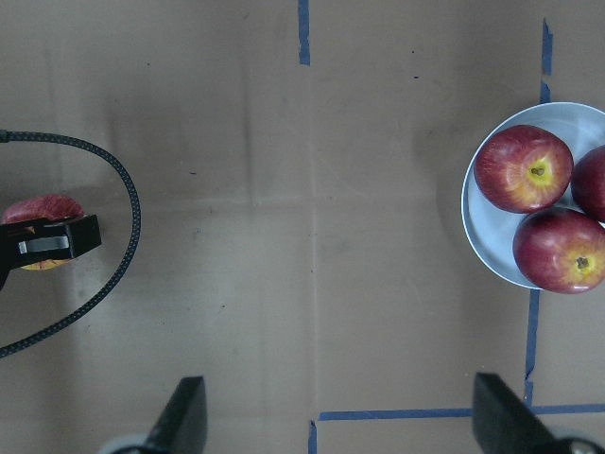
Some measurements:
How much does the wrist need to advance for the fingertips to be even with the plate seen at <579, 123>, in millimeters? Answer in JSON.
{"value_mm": 282}
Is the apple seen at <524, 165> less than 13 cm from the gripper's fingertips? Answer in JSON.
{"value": false}
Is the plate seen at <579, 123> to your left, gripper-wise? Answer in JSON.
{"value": false}
